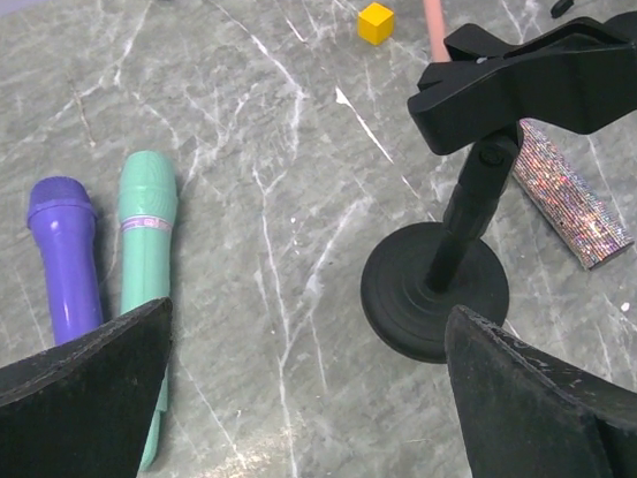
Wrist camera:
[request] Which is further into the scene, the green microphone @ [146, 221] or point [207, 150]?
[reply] Point [207, 150]
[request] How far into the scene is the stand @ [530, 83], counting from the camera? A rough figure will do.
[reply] 18 cm
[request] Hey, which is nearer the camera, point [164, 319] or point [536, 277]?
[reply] Point [164, 319]
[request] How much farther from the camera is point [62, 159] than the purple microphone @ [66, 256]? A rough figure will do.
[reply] 9 cm
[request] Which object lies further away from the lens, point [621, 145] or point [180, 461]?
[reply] Point [621, 145]
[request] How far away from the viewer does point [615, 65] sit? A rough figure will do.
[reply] 16 cm
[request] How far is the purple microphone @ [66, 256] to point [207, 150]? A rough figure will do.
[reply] 15 cm
